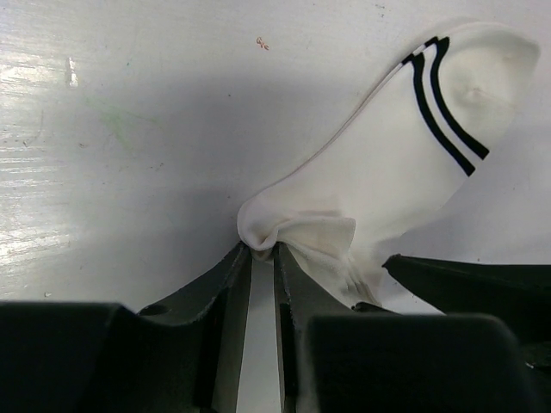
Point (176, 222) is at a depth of 14 cm.
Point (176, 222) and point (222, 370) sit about 7 cm from each other.
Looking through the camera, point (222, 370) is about 8 cm away.
